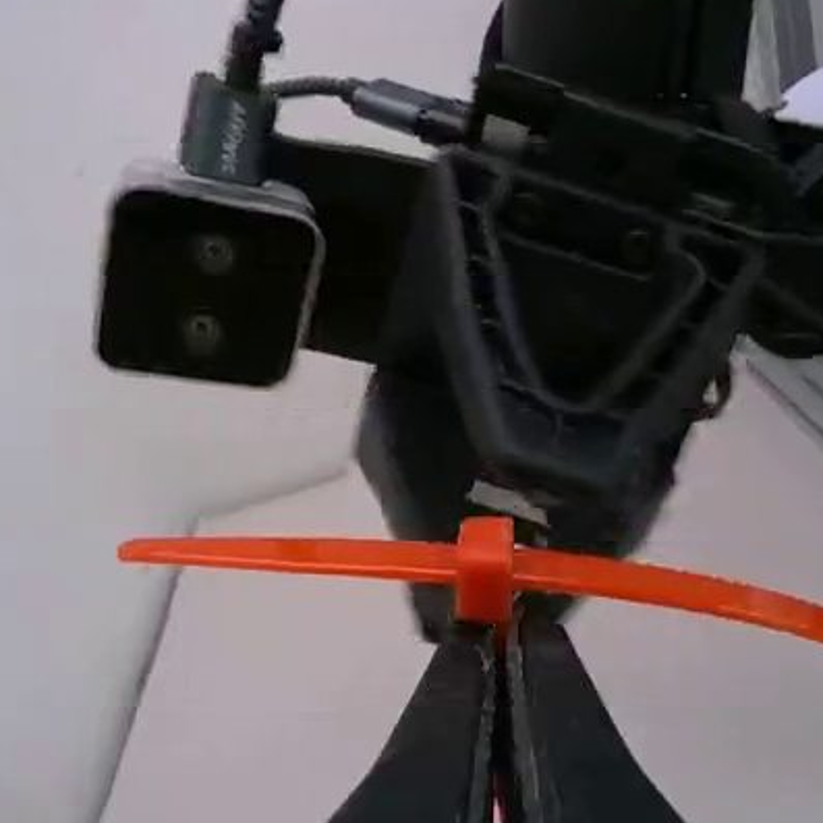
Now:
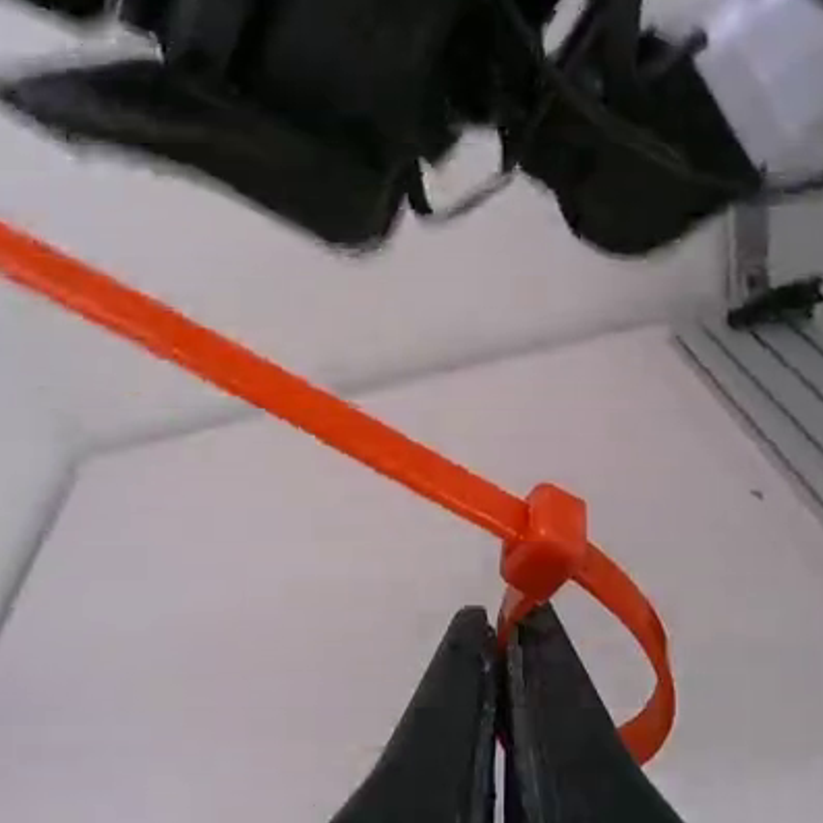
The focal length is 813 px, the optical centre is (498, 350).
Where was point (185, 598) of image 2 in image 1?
[309, 649]
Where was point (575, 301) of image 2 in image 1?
hidden
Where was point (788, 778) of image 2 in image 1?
out of view
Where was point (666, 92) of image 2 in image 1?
moved
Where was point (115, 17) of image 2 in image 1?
moved
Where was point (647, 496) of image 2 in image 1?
[742, 527]
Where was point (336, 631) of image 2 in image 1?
hidden
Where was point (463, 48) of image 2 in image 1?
moved
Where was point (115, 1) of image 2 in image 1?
moved
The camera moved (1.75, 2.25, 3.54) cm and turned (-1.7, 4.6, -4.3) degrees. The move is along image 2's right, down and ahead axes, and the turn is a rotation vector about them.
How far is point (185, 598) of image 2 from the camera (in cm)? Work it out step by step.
Match in image 1: (309, 649)
Lens distortion: small
With the camera's turn undone = (309, 649) rotated by (1.7, -4.6, 4.3) degrees = (220, 611)
Disparity in x = 220 − 185 = 35 px
Pixels from centre = 220 − 498 = -278 px
Depth = (focal length × move right − pixels from centre × move ahead) / disparity = (813 × 1.75 − (-278) × 3.54) / 35 = (1422.75 − (-984.12)) / 35 = 2406.87 / 35 = 68.8 cm
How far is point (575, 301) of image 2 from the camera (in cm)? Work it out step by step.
Match in image 1: hidden, so can't triangulate
Depth by eye ≈ 93.8 cm
